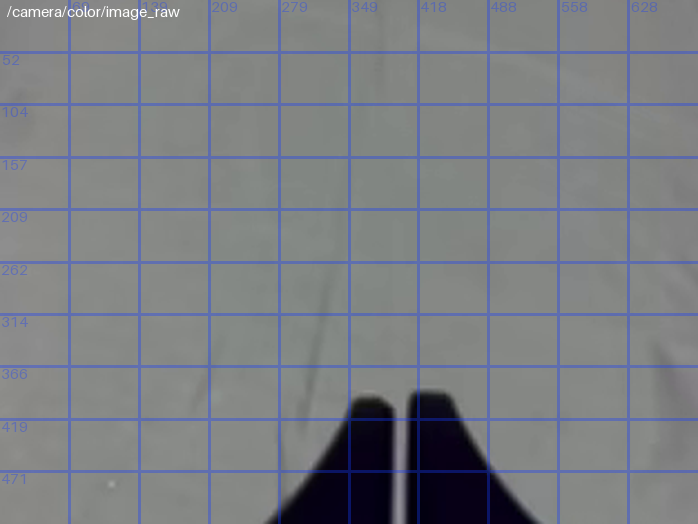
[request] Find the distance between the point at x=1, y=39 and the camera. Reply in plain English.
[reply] The distance from the camera to the point at x=1, y=39 is 41.2 centimetres.
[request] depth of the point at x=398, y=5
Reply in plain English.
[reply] From where the picture was taken, the point at x=398, y=5 is about 48.6 centimetres away.
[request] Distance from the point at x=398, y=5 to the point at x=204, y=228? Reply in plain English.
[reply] The direct distance between the point at x=204, y=228 and the point at x=398, y=5 works out to 21.0 centimetres.
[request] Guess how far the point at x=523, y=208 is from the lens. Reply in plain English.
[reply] The range from the camera to the point at x=523, y=208 is 39.1 centimetres.
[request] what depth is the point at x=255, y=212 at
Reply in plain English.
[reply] In camera coordinates, the point at x=255, y=212 has a depth of 36.3 centimetres.
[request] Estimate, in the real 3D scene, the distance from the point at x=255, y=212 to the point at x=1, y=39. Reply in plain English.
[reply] The actual distance between the point at x=255, y=212 and the point at x=1, y=39 is close to 17.6 centimetres.
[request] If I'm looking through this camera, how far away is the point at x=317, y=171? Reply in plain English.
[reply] The point at x=317, y=171 lies at roughly 38.4 centimetres from the camera.
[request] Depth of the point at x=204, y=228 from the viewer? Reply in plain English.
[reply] In this image, the depth of the point at x=204, y=228 is roughly 35.1 centimetres.
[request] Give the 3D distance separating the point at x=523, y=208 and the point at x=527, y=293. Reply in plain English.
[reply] The 3D distance between the point at x=523, y=208 and the point at x=527, y=293 comes to 5.2 centimetres.
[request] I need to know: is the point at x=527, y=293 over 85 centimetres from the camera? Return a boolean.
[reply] false
